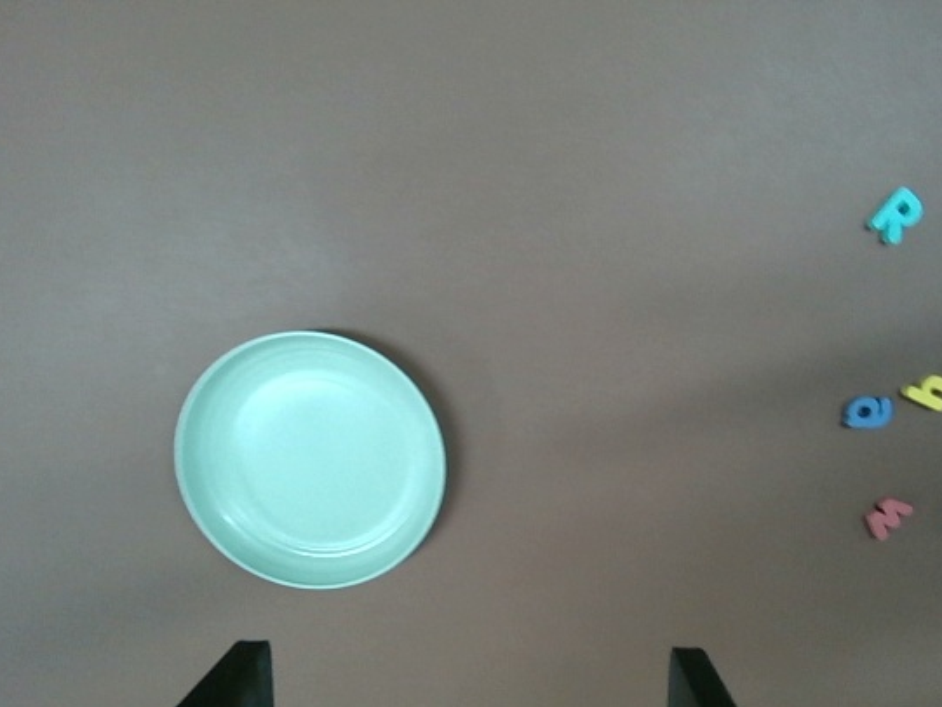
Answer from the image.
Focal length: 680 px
The physical width of the green plate near (312, 453) comes out to 20.0cm.
Measured point to point, the small blue foam letter near (901, 209) and the green plate near (312, 453) are 47.8cm apart.
Seen from the camera, the green plate near (312, 453) lies at a depth of 52.0cm.
The small blue foam letter near (901, 209) sits 49.5cm from the camera.
